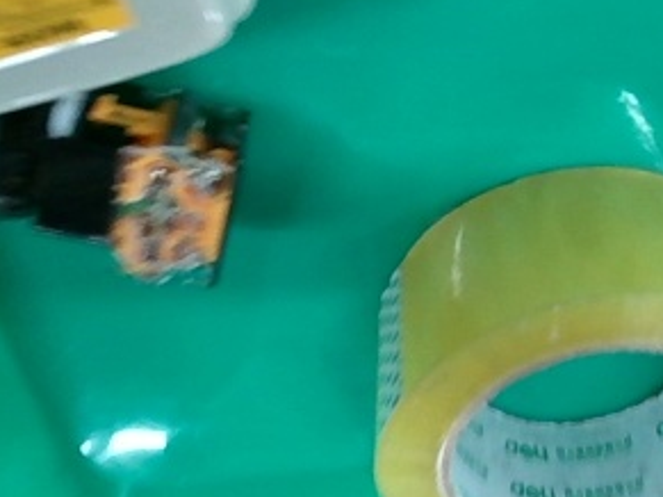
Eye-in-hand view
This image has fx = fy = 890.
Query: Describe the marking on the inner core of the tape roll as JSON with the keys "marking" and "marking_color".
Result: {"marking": "repeated printed text", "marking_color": "green"}
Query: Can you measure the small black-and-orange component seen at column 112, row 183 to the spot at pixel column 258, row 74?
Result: 4.0 centimeters.
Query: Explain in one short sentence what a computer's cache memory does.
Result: Cache memory keeps frequently used data close to the processor so it can be accessed quickly.
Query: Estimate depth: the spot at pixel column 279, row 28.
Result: 19.3 centimeters.
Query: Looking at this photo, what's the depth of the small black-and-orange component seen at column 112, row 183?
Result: 19.1 centimeters.
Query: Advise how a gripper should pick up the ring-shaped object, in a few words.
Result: Grip the ring wall, inside and outside.
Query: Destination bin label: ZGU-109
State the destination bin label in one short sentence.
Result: The destination bin label is ZGU-109.
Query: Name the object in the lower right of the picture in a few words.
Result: A roll of packing tape.
